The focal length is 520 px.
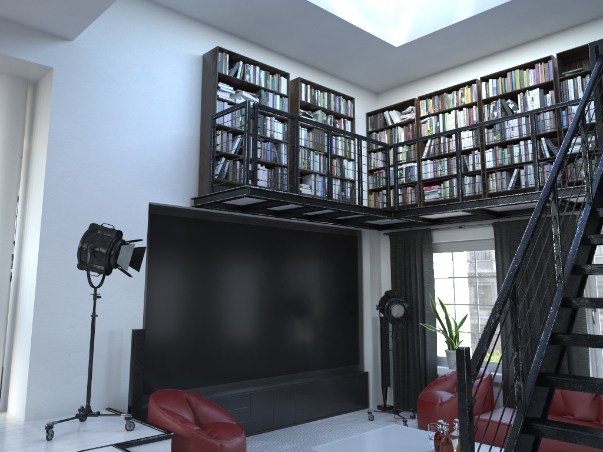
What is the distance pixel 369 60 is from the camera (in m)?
6.79

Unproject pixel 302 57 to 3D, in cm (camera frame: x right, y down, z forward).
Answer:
(2, -190, 671)

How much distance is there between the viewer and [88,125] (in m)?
4.81

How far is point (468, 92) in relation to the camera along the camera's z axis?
6491mm

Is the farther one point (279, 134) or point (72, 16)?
point (279, 134)

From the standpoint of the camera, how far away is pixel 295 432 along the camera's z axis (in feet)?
19.2

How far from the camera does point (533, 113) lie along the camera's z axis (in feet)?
17.0

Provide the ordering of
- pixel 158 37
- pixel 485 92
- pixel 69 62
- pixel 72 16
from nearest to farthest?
pixel 72 16 < pixel 69 62 < pixel 158 37 < pixel 485 92

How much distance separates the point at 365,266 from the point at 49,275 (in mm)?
4267

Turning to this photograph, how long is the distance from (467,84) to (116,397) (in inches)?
209

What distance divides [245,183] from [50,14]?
215cm

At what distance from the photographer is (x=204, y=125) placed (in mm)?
5597

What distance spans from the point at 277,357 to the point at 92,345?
263 centimetres

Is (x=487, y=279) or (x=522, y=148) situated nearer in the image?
(x=522, y=148)

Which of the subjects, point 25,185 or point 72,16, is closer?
point 72,16

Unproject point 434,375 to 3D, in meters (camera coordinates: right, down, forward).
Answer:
(1.68, 2.16, 6.60)

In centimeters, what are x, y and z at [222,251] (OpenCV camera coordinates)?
(-88, 51, 581)

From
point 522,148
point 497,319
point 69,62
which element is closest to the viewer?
point 497,319

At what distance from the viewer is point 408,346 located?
688cm

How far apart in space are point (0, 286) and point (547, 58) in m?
6.01

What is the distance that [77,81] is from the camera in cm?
479

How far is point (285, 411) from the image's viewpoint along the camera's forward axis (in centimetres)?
607

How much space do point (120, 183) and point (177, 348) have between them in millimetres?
1755
